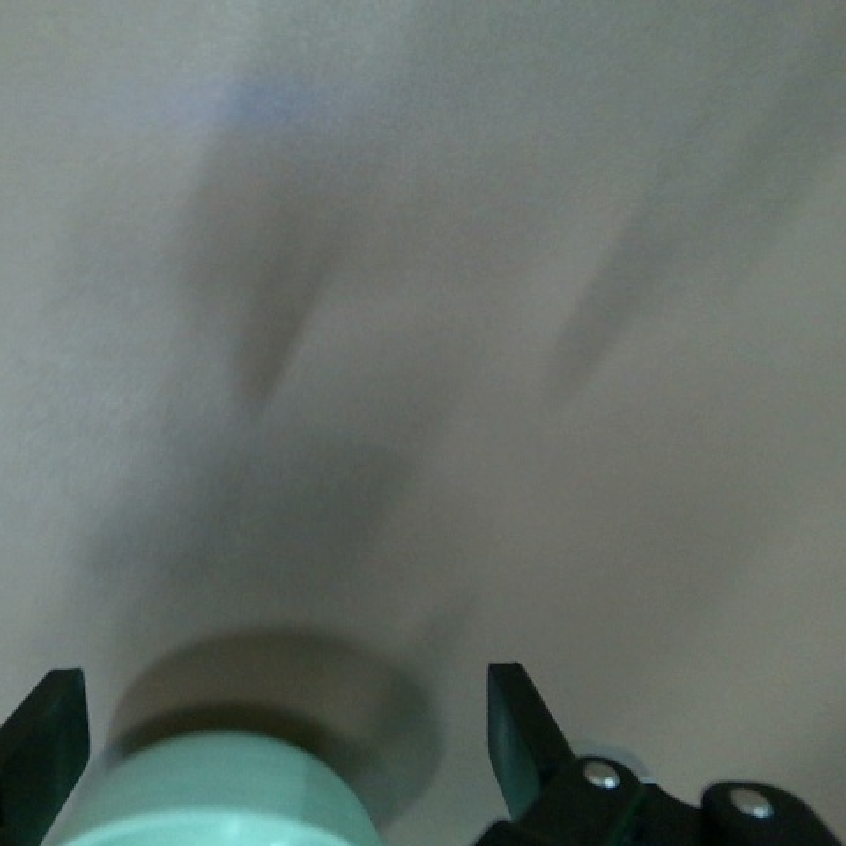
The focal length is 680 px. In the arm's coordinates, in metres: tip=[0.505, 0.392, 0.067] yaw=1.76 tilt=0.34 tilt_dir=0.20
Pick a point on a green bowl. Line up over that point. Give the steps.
Green bowl: at (226, 802)
Going straight down, the gripper lands at: (298, 517)
Offset right in the picture ≈ -0.025 m
Offset up in the picture ≈ -0.083 m
Picture right, in the arm's axes = (cos(yaw), sin(yaw)) = (cos(1.76), sin(1.76)) = (-0.188, 0.982)
Picture up, in the arm's axes = (-sin(yaw), cos(yaw)) = (-0.982, -0.188)
Move = offset right × picture right + offset up × picture up = -0.025 × (-0.188, 0.982) + (-0.083) × (-0.982, -0.188) = (0.086, -0.009) m
New position = tip + move = (0.505, 0.392) + (0.086, -0.009) = (0.591, 0.383) m
Length of the move = √(0.086² + (-0.009)²) = 0.086 m
Lined up before the move (within 0.02 m)? 0.086 ≥ 0.02, so no
